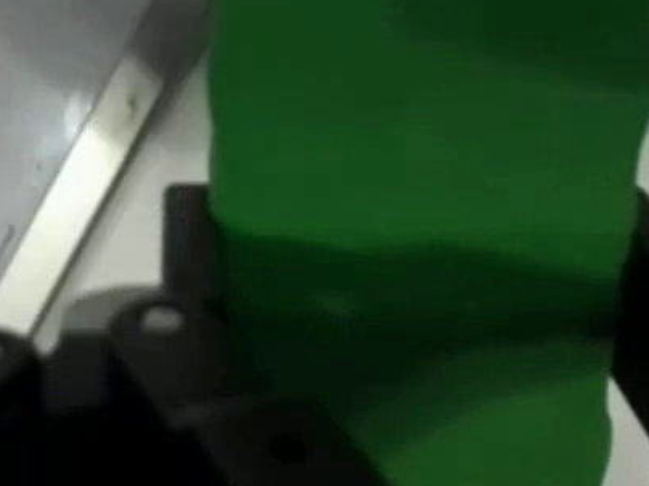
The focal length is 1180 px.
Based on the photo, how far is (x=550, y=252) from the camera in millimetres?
158

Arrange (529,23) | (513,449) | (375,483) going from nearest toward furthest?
(375,483) < (529,23) < (513,449)

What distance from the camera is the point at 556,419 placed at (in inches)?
6.60

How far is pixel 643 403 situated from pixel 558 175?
0.097ft

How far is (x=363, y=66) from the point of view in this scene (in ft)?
0.481

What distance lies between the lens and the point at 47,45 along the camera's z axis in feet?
0.792

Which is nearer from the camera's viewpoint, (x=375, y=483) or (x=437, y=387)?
(x=375, y=483)

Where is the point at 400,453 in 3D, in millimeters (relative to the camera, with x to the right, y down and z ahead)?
(10, 29, 168)

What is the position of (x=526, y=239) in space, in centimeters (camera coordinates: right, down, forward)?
(2.6, -0.1, 15.7)

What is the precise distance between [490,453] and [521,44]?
58 mm

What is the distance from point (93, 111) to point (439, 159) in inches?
4.60

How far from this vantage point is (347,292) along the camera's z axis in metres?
0.158

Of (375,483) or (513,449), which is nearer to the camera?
(375,483)

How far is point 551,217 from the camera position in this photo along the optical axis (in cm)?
15.6

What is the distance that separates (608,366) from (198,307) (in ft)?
0.205

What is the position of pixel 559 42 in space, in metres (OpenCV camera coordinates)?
(0.029, -0.025, 0.147)

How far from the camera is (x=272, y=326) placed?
6.26 inches

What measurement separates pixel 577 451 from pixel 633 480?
5.52 inches

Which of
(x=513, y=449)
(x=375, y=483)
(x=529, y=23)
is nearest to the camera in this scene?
(x=375, y=483)

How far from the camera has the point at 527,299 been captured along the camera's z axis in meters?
0.160

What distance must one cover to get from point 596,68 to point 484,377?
44 millimetres

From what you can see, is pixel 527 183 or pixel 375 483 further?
pixel 527 183

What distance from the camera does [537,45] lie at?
0.147 metres
